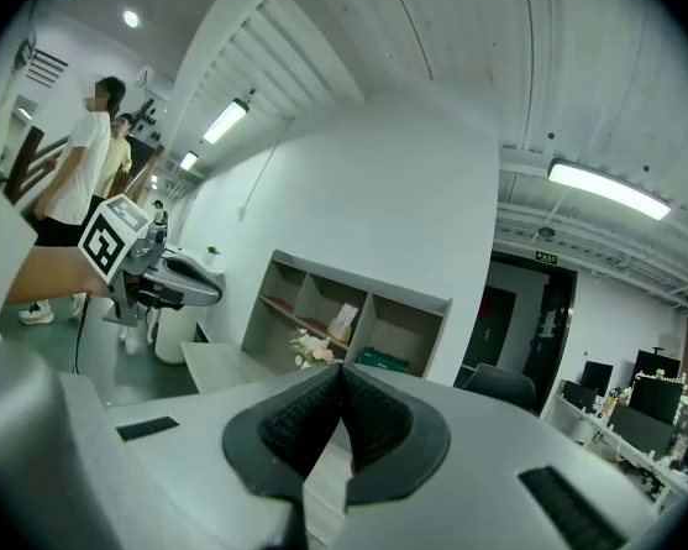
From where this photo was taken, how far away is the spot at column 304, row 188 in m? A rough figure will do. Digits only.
1.2
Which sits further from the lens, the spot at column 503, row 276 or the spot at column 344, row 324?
spot at column 503, row 276
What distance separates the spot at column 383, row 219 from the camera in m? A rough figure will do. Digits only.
0.9
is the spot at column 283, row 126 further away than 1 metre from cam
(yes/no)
yes
